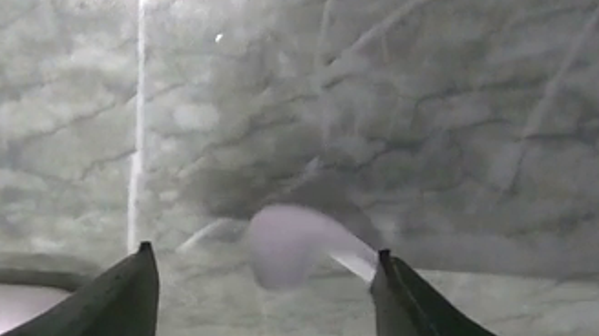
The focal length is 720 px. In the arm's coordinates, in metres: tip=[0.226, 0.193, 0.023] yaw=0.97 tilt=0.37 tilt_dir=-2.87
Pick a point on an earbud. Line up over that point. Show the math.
Earbud: pixel (289, 238)
Spot straight below the gripper: (281, 231)
Gap right in the picture ≈ 0.002 m
Gap up in the picture ≈ -0.001 m
Picture right, in the arm's axes = (cos(yaw), sin(yaw)) = (cos(0.97), sin(0.97)) = (0.565, 0.825)
Picture up, in the arm's axes = (-sin(yaw), cos(yaw)) = (-0.825, 0.565)
Move = gap right × picture right + gap up × picture up = 0.002 × (0.565, 0.825) + (-0.001) × (-0.825, 0.565) = (0.002, 0.001) m
New position = tip + move = (0.226, 0.193) + (0.002, 0.001) = (0.228, 0.194) m
Distance to move = √(0.002² + 0.001²) = 0.002 m
Lined up already (within 0.02 m)? 0.002 < 0.02, so yes
